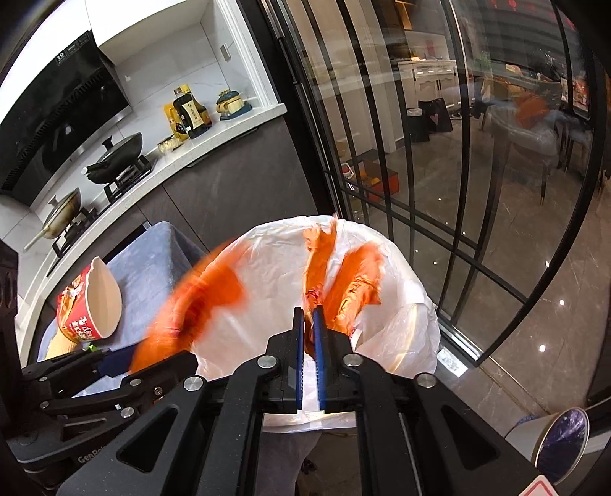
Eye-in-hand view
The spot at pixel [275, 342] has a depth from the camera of 93 millimetres.
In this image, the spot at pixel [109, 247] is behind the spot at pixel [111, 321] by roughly 400 millimetres.
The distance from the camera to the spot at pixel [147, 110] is 867 millimetres.
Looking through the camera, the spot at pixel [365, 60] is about 388 millimetres away.
